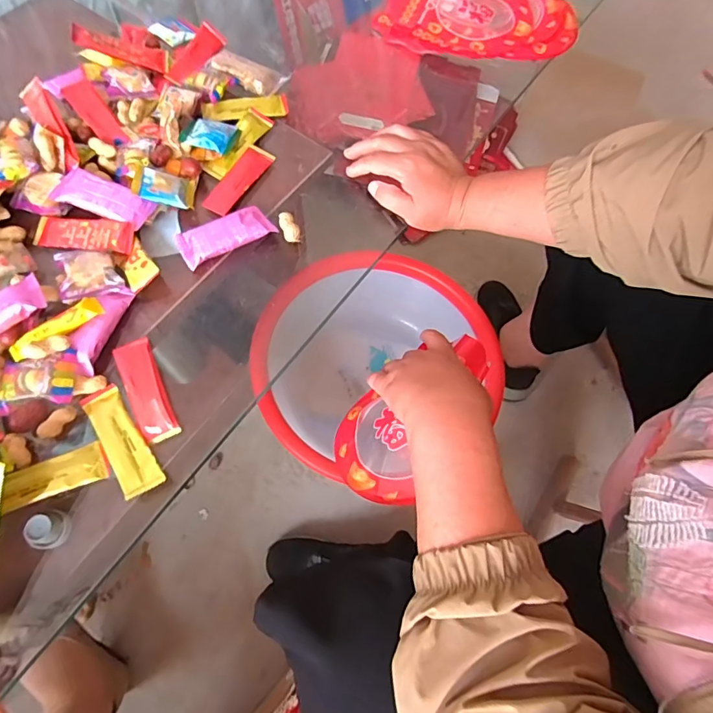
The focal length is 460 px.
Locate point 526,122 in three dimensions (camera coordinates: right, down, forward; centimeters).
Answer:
(43.4, -59.7, 116.2)

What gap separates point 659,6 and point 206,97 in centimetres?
153.7

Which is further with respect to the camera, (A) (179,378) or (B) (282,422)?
(A) (179,378)

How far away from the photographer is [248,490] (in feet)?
2.805

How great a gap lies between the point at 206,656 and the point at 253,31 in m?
1.360

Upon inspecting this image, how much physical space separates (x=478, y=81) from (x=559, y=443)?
2.852 feet

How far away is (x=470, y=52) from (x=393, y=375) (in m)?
0.481

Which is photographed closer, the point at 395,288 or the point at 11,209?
the point at 11,209

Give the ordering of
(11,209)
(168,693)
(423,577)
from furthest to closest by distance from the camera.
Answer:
(168,693) → (11,209) → (423,577)

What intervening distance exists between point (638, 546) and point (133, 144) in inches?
23.82

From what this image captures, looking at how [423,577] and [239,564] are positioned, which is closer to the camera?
[423,577]

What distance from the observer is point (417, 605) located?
29.9cm

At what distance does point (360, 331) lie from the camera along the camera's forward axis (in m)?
0.802

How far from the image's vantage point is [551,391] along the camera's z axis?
922mm

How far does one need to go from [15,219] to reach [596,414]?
0.986 m

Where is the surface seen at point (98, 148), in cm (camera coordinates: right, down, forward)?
(-28.1, -22.7, 49.6)

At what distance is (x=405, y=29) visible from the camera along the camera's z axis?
0.628 meters

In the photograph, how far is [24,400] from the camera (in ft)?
1.267

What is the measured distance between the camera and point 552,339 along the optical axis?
793 mm

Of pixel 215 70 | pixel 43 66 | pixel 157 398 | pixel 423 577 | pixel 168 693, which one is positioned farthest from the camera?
pixel 43 66

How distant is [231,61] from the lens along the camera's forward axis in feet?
1.830

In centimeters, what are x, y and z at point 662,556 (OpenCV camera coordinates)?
(19.8, 13.0, 29.5)

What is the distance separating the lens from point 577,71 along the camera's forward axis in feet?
4.058
